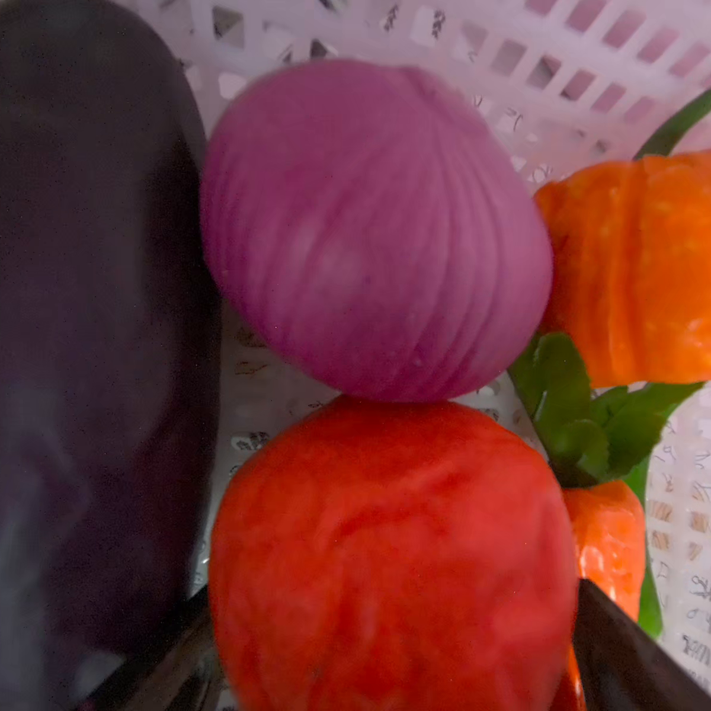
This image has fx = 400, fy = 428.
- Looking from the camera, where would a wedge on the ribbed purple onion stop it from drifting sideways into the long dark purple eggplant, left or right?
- Left.
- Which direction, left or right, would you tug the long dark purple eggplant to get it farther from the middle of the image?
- Left.
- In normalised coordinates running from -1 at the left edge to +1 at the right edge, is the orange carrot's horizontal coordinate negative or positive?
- Positive.
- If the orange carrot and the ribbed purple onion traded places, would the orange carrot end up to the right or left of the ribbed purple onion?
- Left.
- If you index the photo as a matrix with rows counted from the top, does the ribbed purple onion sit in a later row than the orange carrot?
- No.
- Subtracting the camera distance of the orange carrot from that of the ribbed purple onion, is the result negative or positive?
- Negative.
